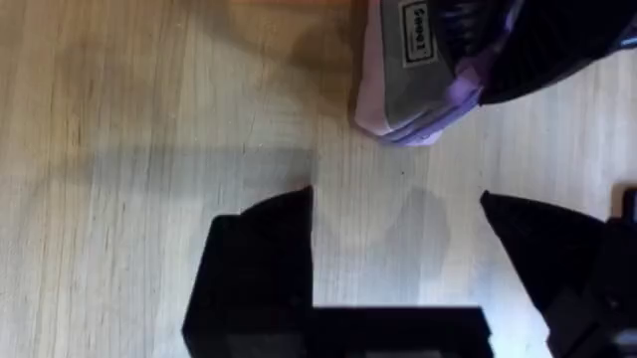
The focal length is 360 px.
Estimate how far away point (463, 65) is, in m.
0.186
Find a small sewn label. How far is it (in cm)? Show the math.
Position in the image: (419, 51)
Opposite edges: (402, 34), (432, 32)
Size in the image = √((432 - 402)² + (34 - 32)²) = 30 px
True size ≈ 1.8 cm
Distance = focal length · true size / size in the image = 360 · 1.8 / 30 = 21.6 cm
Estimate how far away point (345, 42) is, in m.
0.266
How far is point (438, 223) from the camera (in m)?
0.282
